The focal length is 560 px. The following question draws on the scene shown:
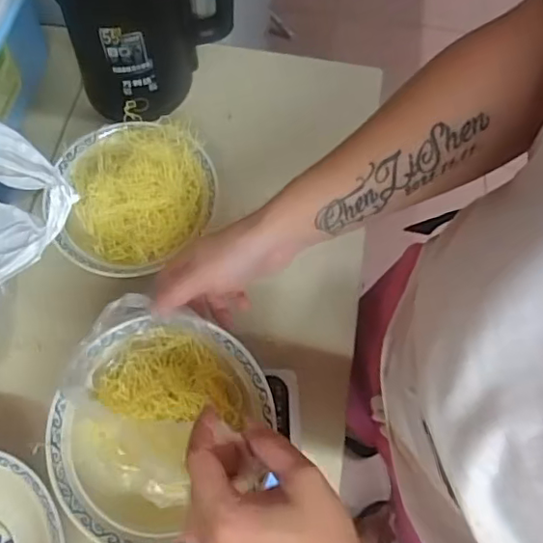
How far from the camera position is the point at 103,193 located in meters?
0.559

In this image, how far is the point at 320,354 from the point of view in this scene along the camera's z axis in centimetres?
60.6

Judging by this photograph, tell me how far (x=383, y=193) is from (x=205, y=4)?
371 millimetres

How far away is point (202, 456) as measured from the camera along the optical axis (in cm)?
35.4

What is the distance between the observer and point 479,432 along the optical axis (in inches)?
13.26

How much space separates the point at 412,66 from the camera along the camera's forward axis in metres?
1.951

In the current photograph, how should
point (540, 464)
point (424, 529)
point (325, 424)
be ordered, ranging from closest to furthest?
point (540, 464), point (424, 529), point (325, 424)

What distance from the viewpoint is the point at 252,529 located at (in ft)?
1.078

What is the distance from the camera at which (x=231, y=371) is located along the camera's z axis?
49.2 cm

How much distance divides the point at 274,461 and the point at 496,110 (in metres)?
0.276

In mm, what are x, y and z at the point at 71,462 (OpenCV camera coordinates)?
(-168, 154, 465)

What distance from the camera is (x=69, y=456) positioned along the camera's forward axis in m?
0.467

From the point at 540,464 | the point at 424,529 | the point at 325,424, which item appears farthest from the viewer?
the point at 325,424

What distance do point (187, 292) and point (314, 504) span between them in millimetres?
193

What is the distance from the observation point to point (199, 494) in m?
0.346

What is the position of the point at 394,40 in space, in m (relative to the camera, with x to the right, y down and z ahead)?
(0.434, -0.847, 1.987)

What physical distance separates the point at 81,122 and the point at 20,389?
0.342 meters

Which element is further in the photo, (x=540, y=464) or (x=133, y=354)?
(x=133, y=354)

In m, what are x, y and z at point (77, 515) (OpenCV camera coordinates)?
(-0.154, 0.186, 0.444)

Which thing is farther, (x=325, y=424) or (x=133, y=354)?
(x=325, y=424)

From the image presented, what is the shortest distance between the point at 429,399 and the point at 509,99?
0.206 meters

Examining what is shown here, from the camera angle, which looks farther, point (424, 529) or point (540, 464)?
point (424, 529)

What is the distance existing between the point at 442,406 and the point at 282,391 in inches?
9.55
